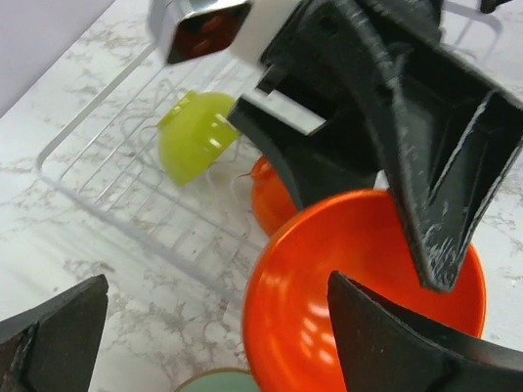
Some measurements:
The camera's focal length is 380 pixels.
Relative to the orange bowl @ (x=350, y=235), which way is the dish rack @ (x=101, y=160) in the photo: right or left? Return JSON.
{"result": "left"}
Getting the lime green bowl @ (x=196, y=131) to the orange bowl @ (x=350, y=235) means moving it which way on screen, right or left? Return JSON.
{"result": "right"}
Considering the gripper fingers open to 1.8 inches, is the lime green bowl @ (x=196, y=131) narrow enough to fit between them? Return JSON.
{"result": false}
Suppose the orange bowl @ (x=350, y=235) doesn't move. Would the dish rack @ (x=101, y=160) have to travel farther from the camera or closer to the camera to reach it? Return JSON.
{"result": "closer"}
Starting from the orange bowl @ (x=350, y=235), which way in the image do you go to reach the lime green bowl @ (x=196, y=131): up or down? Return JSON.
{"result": "up"}
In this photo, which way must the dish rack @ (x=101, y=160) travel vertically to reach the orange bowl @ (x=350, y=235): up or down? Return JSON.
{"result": "down"}
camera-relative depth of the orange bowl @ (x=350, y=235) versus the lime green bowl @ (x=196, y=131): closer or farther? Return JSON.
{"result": "closer"}
